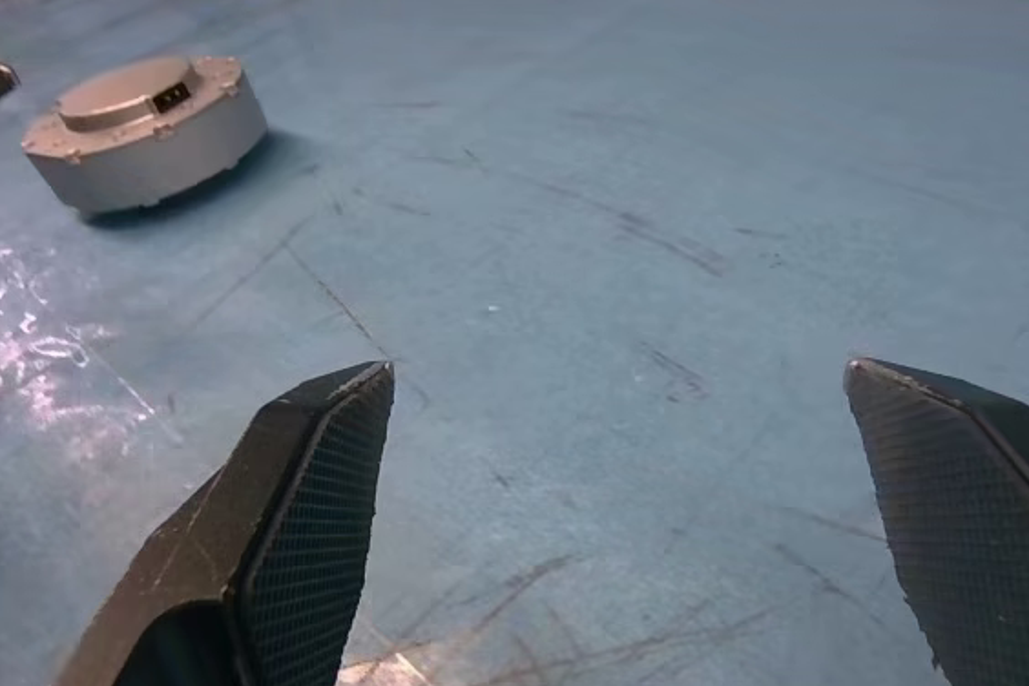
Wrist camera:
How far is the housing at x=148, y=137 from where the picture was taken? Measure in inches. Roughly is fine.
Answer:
roughly 11 in
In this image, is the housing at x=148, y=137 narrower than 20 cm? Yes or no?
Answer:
yes
